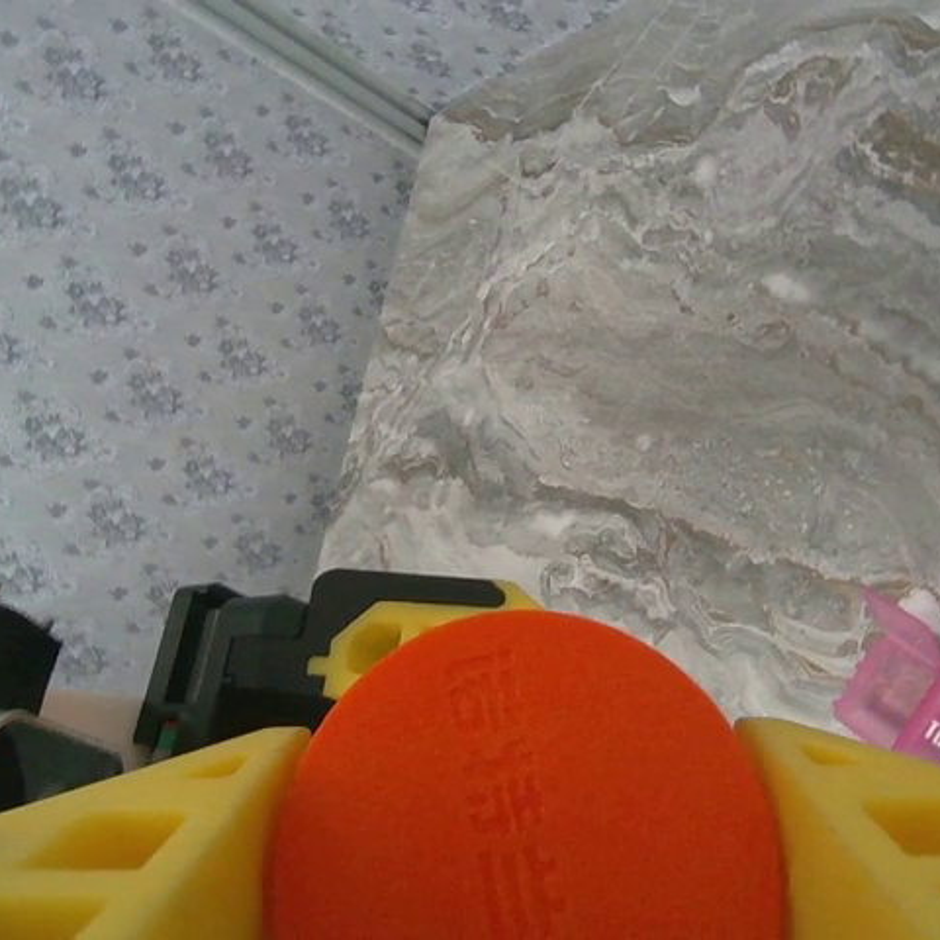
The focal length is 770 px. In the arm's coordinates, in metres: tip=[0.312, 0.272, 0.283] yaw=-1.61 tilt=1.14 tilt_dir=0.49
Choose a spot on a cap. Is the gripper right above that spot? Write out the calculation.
Cap: pixel (523, 784)
Where the gripper would land: (524, 760)
Error right in the picture ~ 0.012 m
Error up in the picture ~ -0.005 m
Picture right, in the arm's axes = (cos(yaw), sin(yaw)) = (cos(-1.61), sin(-1.61)) = (-0.039, -0.999)
Picture up, in the arm's axes = (-sin(yaw), cos(yaw)) = (0.999, -0.039)
Move = error right * picture right + error up * picture up = 0.012 * (-0.039, -0.999) + (-0.005) * (0.999, -0.039) = (-0.005, -0.012) m
New position = tip + move = (0.312, 0.272) + (-0.005, -0.012) = (0.307, 0.260) m
Length of the move = sqrt((-0.005)**2 + (-0.012)**2) = 0.013 m
Lined up (within 0.02 m)? 0.013 < 0.02, so yes
